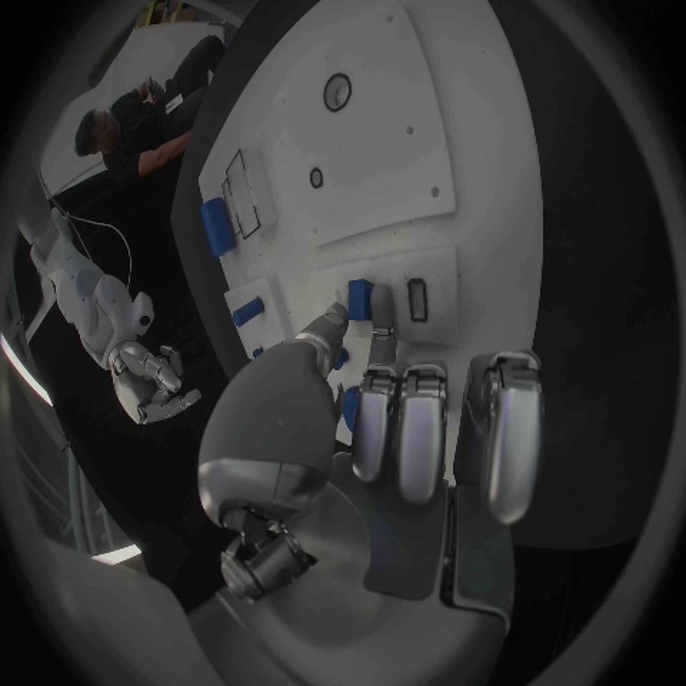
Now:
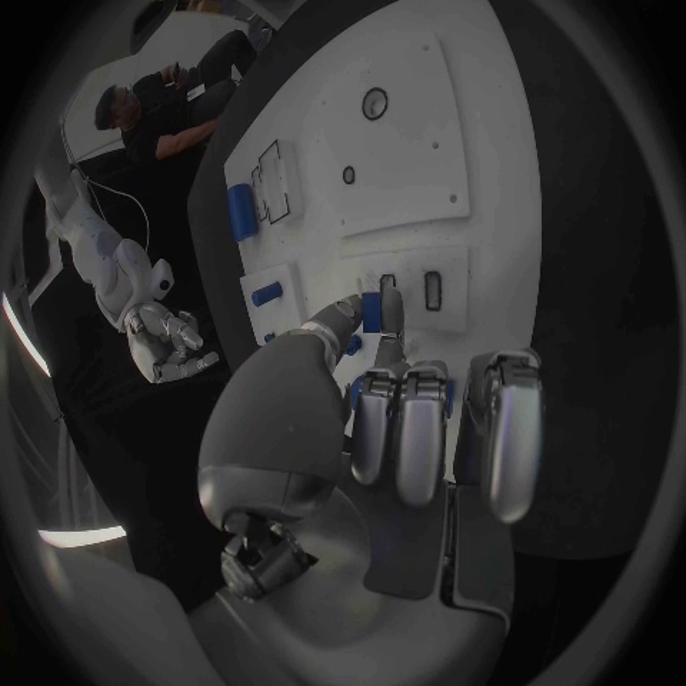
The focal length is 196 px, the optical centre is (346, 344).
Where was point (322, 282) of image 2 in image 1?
[302, 294]
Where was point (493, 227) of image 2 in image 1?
[485, 222]
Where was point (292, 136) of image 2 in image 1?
[258, 141]
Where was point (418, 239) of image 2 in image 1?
[398, 242]
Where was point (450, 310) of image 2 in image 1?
[439, 321]
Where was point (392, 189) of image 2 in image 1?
[364, 188]
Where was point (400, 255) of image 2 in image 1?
[379, 262]
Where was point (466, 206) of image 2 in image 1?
[451, 200]
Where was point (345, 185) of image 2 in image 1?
[313, 189]
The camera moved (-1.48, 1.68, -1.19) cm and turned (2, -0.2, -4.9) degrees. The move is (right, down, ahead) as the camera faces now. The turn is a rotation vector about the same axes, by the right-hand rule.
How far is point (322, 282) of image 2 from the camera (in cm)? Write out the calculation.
In image 1: (302, 294)
Lens distortion: too large to triangulate
Depth by eye ≈ 20.8 cm
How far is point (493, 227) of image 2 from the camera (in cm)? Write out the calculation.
In image 1: (485, 222)
Lens distortion: too large to triangulate
Depth by eye ≈ 9.7 cm
